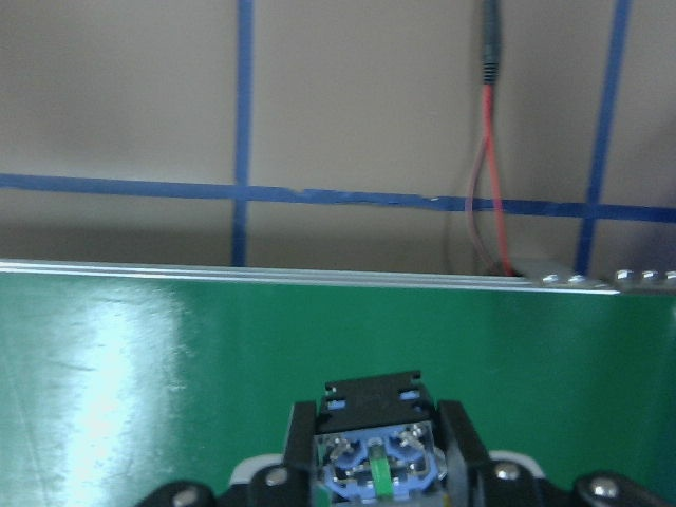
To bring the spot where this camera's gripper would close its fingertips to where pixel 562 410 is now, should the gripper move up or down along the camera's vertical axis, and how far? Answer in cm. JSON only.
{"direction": "down", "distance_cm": 3.3}

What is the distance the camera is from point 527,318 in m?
0.273

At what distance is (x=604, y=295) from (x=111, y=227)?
1.019 ft

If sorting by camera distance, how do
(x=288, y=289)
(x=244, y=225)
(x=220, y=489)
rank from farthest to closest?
(x=244, y=225), (x=220, y=489), (x=288, y=289)

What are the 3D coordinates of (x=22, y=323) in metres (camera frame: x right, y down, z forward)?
(-0.179, 0.040, 0.276)

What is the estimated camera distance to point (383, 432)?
147mm

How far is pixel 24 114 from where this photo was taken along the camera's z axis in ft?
1.049

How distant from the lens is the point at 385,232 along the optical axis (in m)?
0.335

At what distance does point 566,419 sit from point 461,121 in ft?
0.633

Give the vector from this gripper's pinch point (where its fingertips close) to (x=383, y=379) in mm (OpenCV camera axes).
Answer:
(4, -13, 13)

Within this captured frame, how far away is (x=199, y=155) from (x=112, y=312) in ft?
0.377

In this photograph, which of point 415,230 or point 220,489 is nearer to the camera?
point 220,489

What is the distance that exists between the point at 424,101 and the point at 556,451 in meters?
0.228

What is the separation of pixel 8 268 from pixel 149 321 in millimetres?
83

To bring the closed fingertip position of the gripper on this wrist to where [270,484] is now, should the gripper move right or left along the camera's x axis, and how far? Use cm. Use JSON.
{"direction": "left", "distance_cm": 2.7}

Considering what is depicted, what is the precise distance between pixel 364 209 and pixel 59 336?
199 mm

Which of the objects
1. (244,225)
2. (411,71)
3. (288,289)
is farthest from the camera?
(244,225)

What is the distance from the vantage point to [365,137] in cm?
32.2

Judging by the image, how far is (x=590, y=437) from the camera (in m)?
0.287

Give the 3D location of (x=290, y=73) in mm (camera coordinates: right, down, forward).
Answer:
(-31, -115, 314)

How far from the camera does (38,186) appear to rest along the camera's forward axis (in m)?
0.329

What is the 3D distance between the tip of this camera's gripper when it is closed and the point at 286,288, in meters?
0.124

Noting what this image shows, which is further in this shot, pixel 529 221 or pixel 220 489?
pixel 529 221

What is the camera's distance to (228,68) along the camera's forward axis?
313 millimetres

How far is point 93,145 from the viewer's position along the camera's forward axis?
1.062 ft

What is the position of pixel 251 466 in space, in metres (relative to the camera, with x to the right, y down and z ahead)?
(-0.051, 0.122, 0.281)
